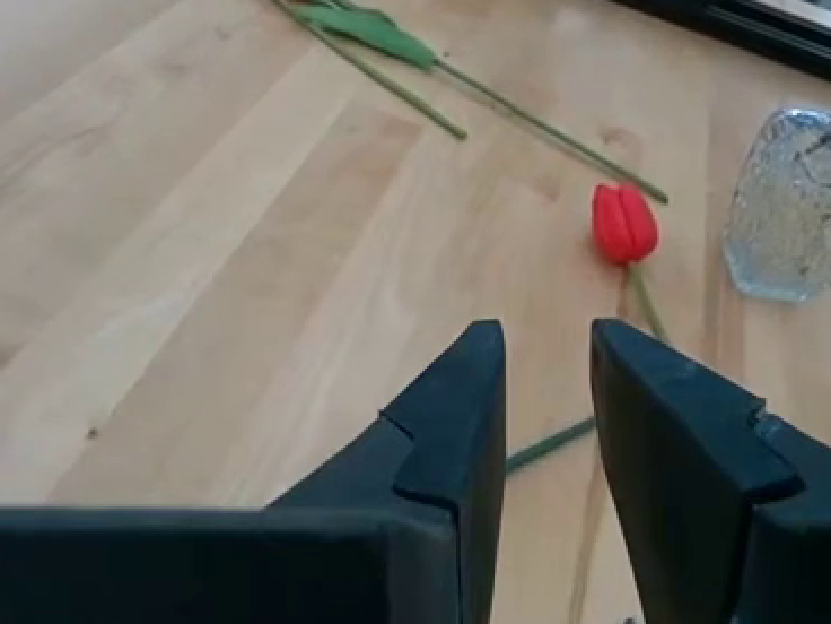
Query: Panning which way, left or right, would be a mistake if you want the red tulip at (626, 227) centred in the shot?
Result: left
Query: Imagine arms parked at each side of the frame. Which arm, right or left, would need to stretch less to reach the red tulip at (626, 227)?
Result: right
